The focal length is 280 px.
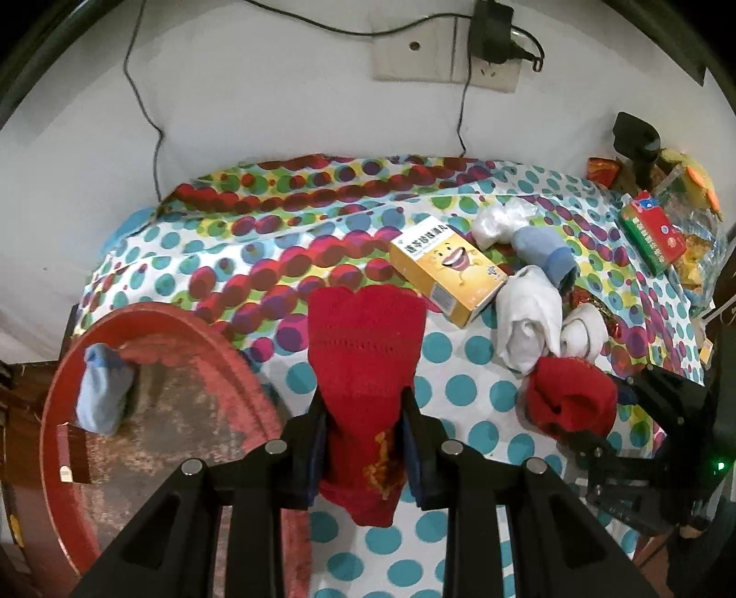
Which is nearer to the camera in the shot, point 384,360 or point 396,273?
point 384,360

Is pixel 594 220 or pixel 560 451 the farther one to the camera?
pixel 594 220

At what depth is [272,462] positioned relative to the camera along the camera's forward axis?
0.068m

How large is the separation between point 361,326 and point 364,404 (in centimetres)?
3.1

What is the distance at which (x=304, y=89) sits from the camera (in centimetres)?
21.9

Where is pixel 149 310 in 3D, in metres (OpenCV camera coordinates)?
(-0.180, -0.006, 0.188)

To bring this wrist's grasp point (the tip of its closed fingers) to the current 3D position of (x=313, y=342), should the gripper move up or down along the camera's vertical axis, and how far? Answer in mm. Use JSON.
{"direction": "up", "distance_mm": 25}

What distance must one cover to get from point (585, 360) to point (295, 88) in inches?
13.92

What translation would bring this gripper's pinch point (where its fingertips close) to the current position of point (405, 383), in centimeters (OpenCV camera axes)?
(1.7, -0.9, -2.5)

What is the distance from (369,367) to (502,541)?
0.172 m

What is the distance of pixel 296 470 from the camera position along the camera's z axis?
0.068m

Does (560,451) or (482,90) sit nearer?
(560,451)

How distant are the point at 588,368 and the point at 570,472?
0.294 feet

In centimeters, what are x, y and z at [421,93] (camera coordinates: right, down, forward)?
(6.4, -24.6, 23.3)

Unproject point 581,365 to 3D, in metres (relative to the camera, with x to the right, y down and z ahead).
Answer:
(0.142, 0.031, 0.142)

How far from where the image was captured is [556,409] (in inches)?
5.32

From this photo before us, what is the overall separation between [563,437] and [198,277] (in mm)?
345

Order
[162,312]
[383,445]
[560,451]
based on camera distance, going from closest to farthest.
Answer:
[383,445]
[560,451]
[162,312]

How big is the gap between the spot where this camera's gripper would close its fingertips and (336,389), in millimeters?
32

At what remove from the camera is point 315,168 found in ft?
0.977

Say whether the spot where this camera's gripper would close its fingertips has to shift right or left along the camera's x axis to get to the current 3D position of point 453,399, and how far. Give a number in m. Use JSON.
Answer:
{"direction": "right", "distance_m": 0.064}

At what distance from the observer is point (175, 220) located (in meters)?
0.264

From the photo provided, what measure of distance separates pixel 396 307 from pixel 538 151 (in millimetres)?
375

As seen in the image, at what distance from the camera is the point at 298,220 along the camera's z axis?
0.893ft

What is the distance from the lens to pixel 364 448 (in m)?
0.090

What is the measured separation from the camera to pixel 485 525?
1.74 inches

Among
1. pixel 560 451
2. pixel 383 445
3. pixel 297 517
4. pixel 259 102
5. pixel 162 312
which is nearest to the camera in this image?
pixel 383 445
